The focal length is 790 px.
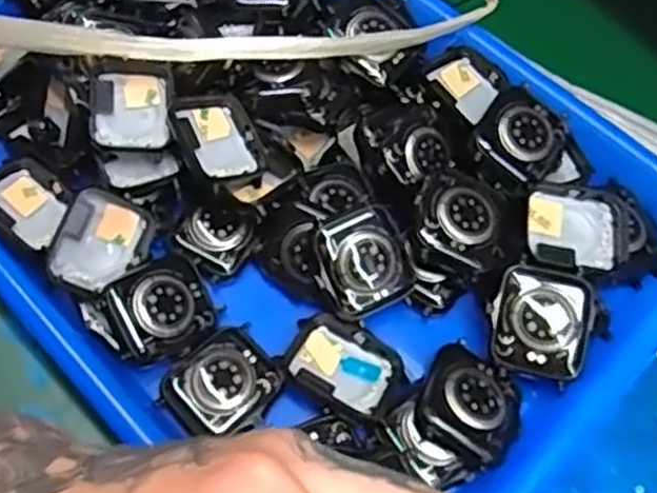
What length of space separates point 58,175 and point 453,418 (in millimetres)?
193

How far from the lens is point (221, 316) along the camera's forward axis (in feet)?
1.080

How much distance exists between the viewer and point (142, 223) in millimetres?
329

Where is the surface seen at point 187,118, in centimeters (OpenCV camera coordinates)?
(-6.1, -5.6, 33.6)

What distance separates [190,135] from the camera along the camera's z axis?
1.097 ft

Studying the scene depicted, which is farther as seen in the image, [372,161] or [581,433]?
[372,161]

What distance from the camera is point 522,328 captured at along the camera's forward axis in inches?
12.69

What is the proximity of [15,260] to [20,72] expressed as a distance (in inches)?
3.65

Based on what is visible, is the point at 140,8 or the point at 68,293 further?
the point at 140,8

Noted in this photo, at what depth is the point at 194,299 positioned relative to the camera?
323 mm

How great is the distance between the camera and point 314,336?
331 mm

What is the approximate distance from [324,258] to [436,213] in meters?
0.050

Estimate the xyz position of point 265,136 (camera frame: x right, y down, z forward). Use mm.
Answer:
(-29, -50, 355)

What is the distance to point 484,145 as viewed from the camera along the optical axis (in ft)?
1.142

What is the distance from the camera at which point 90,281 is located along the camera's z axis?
1.058 feet

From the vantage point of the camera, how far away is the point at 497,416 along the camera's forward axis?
31.3 centimetres

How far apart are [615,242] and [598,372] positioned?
0.189ft

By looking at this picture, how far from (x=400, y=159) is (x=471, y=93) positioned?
0.197 ft

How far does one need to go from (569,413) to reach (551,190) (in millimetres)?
92

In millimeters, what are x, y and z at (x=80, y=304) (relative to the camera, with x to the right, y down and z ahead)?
(-101, 24, 317)
